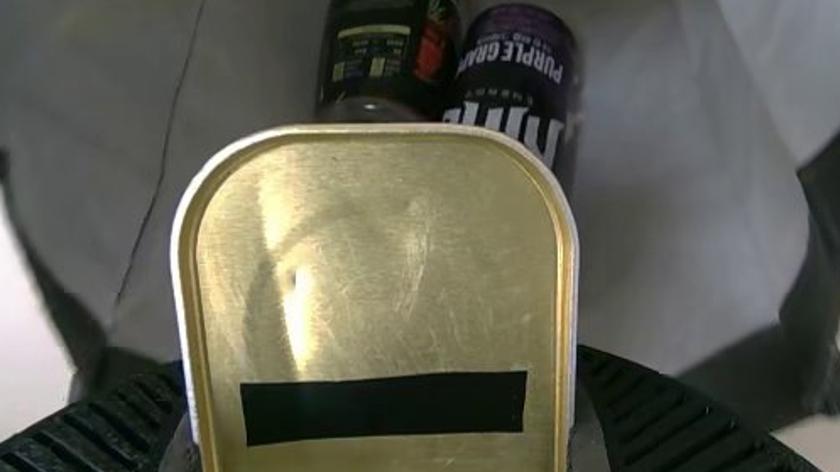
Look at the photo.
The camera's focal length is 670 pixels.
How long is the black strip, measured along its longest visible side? It's 4.0 centimeters long.
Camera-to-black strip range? The camera is 9.5 centimeters from the black strip.
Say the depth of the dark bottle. Depth: 30.0 centimeters.
